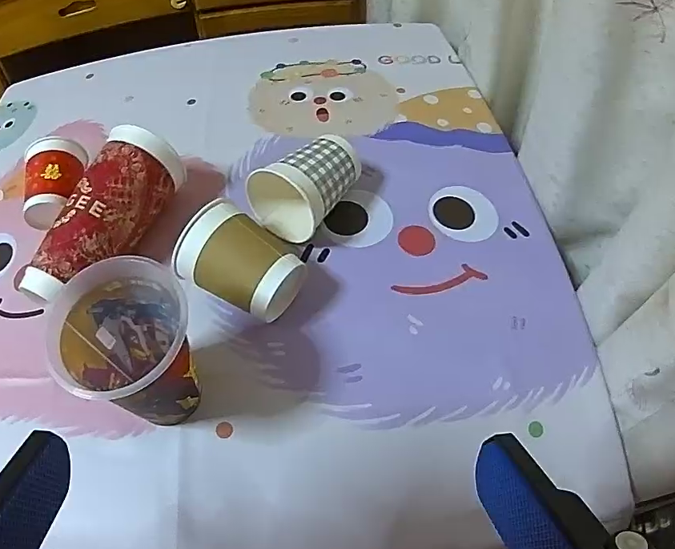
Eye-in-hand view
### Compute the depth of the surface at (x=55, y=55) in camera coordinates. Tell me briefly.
The surface at (x=55, y=55) sits about 38.1 inches away.

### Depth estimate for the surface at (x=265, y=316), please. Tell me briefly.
It's about 14.5 inches away.

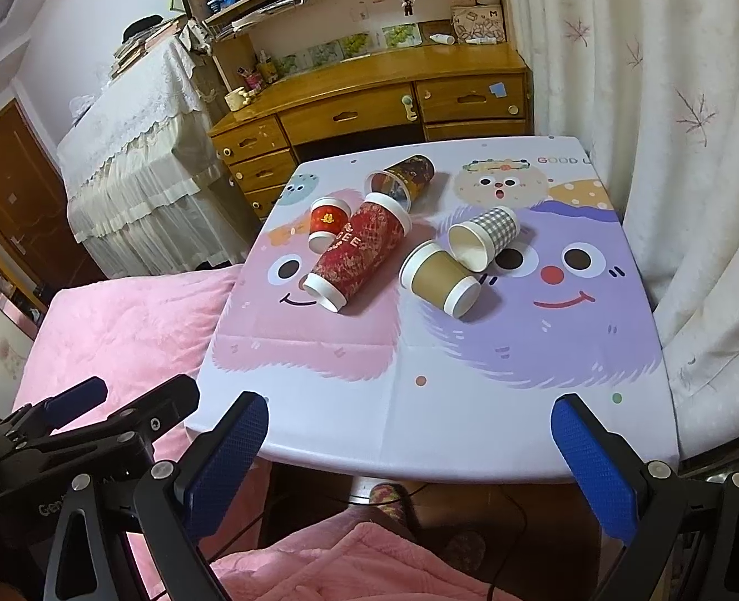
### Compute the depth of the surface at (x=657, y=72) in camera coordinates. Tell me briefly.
The surface at (x=657, y=72) sits about 8.2 inches away.

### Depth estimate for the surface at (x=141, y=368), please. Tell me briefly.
It's about 30.7 inches away.

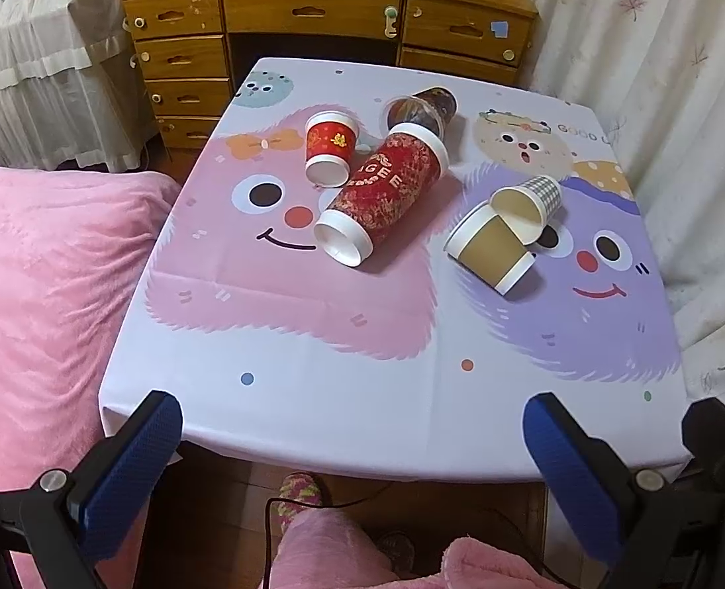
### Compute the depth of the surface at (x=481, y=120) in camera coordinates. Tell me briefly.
The surface at (x=481, y=120) sits about 24.4 inches away.

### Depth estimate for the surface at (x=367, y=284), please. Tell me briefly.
It's about 17.5 inches away.

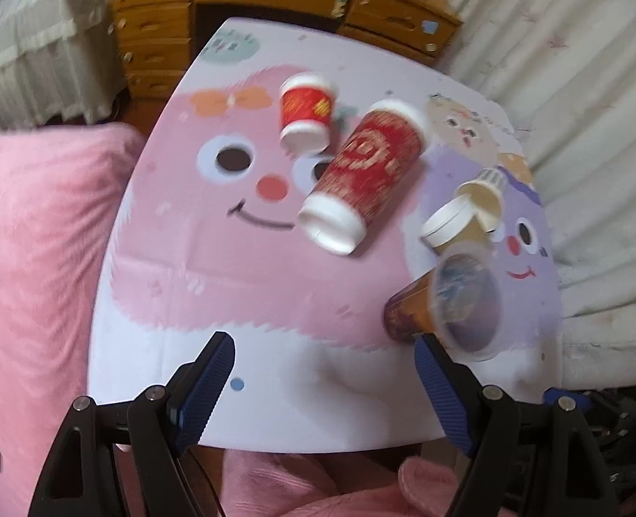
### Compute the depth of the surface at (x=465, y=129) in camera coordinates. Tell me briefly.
The surface at (x=465, y=129) sits about 17.5 inches away.

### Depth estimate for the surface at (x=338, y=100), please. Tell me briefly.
It's about 14.9 inches away.

